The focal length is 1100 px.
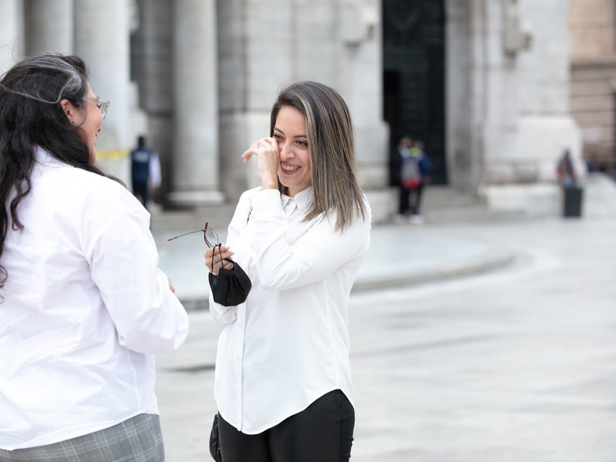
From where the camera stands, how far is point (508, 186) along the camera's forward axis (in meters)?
28.1

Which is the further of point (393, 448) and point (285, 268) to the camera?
point (393, 448)

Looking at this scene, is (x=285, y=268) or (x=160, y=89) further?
(x=160, y=89)

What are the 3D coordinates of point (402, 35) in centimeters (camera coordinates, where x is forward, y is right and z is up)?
(2720, 234, 484)

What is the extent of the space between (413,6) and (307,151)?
974 inches

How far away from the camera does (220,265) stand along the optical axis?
3.07m

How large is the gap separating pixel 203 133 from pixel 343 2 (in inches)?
176

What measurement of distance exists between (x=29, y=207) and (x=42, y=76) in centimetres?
32

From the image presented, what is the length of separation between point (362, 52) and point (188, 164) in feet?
16.7

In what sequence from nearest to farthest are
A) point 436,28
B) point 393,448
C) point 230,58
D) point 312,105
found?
1. point 312,105
2. point 393,448
3. point 230,58
4. point 436,28

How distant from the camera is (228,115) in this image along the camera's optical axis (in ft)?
74.6

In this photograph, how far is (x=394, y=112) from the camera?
95.4 feet

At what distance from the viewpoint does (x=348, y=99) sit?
78.8 ft

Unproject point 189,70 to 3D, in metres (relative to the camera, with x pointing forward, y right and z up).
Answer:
(21.78, -2.35, 3.18)

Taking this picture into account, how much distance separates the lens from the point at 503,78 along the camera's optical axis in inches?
1107

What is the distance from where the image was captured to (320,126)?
317cm

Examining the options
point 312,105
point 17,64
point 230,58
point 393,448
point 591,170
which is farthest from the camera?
point 591,170

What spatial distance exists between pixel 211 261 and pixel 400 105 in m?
25.1

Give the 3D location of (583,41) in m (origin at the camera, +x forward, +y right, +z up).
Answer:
(48.16, 12.07, 8.27)

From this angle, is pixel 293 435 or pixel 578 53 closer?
pixel 293 435

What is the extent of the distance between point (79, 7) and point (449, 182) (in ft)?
44.1

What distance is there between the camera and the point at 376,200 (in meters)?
24.1

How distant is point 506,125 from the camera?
28.1 m
